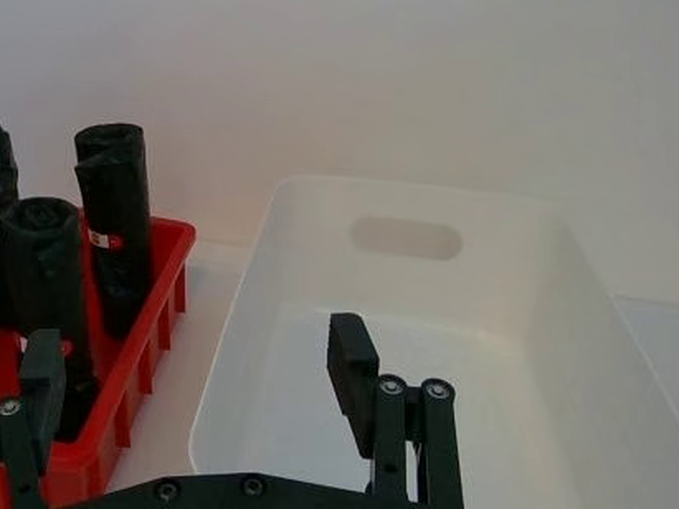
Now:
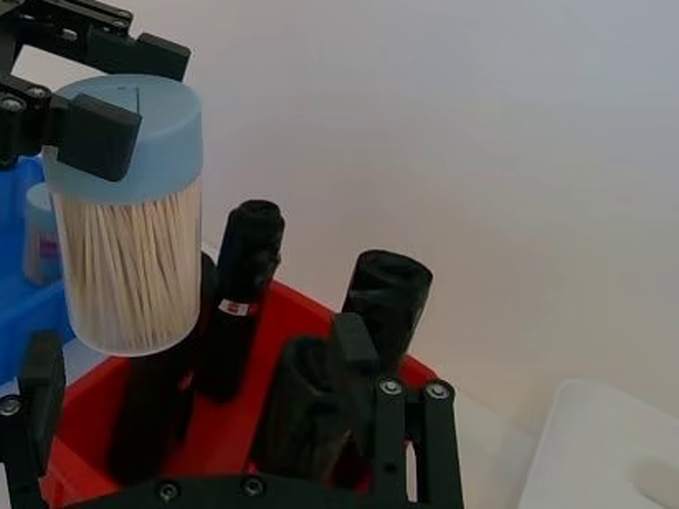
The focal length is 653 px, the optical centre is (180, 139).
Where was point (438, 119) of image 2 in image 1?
[129, 11]
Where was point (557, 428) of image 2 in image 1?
[286, 223]
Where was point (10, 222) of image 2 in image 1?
out of view
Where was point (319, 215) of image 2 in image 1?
[67, 137]
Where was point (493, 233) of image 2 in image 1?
[206, 95]
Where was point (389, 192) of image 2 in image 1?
[114, 92]
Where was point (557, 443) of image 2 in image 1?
[292, 237]
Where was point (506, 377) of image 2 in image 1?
[260, 215]
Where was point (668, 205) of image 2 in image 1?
[315, 20]
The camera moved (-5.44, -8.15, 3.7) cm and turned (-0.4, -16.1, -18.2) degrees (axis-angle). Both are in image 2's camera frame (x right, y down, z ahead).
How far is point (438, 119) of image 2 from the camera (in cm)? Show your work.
In image 1: (129, 11)
Lens distortion: small
Corrected for the turn = (129, 11) rotated by (0.4, 16.1, 18.2) degrees = (356, 23)
Parallax in y = 23 - 119 = -96 px
Pixels from centre = 23 - 139 = -116 px
Depth = (focal length * move down - pixels from centre * move ahead) / parallax = (653 * (-8.15) - (-116) * 3.7) / (-96) = (-5321.95 - (-429.2)) / (-96) = -4892.75 / (-96) = 51.0 cm
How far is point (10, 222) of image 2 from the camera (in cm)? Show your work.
In image 1: out of view, so can't triangulate
Depth by eye ~ 63.8 cm
